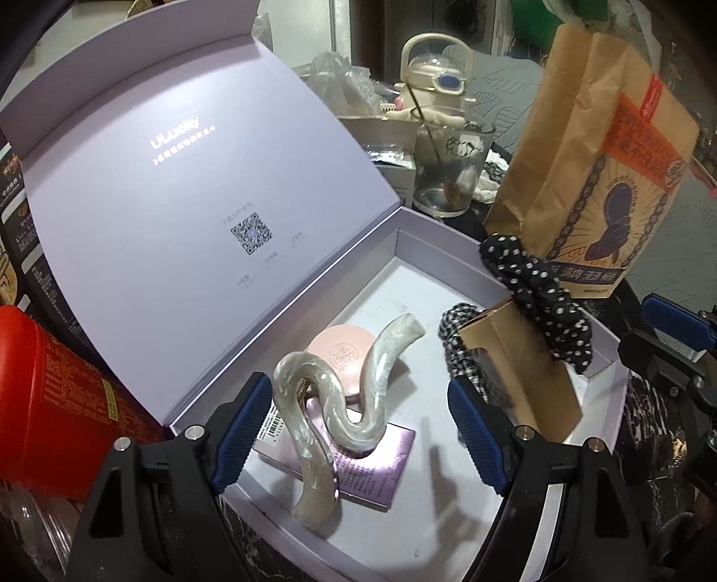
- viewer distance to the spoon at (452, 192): 10.4in.
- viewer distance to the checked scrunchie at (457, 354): 6.7in.
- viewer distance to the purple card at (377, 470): 5.4in.
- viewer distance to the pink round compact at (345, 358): 6.7in.
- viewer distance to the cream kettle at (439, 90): 9.4in.
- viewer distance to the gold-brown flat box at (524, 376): 5.0in.
